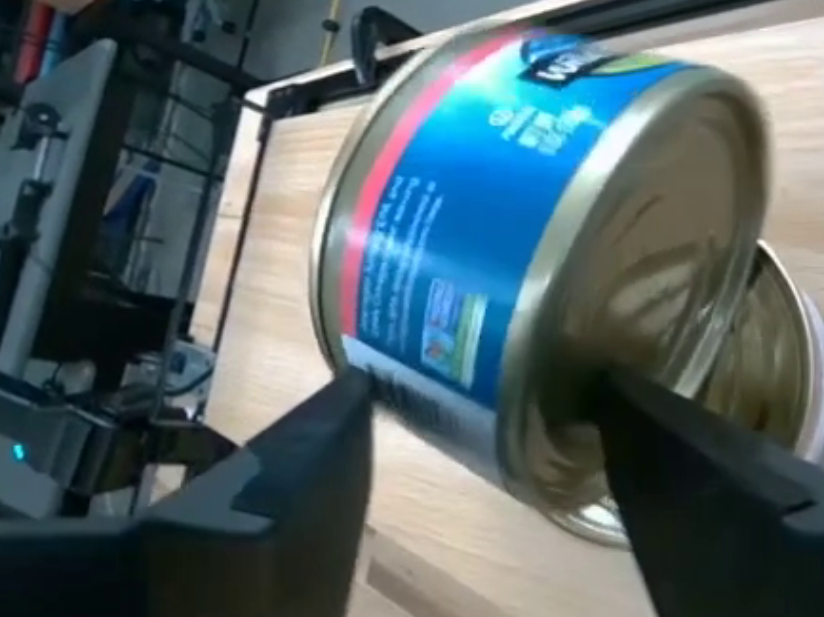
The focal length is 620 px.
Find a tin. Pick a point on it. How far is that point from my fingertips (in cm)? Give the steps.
Where the fingertips would meet: pixel (494, 393), depth ≈ 10.9 cm
Tin: pixel (545, 202), depth ≈ 8.6 cm
Forward = object depth - fingertip depth = 8.6 - 10.9 = -2.3 cm
Right of the fingertips ≈ 0.5 cm
Down from the fingertips ≈ -3.0 cm
Distance = sqrt(forward^2 + right^2 + down^2) = sqrt((-2.3)^2 + 0.5^2 + (-3.0)^2) = 3.8 cm
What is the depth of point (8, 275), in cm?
83.5
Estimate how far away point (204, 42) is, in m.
3.46
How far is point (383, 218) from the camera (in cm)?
10.1
